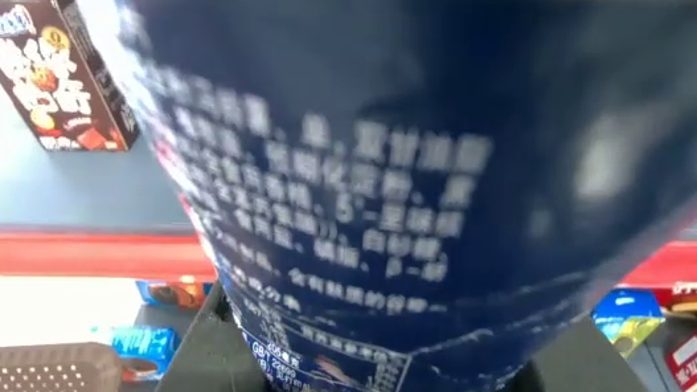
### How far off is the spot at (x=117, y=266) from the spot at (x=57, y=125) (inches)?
approximately 5.9 in

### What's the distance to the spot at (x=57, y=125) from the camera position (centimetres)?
approximately 38.9 cm

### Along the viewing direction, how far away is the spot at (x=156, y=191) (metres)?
approximately 0.375 m

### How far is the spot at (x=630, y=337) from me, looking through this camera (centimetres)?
approximately 62.7 cm

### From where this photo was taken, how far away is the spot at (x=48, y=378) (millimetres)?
approximately 325 mm

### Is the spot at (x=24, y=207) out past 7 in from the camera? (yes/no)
yes

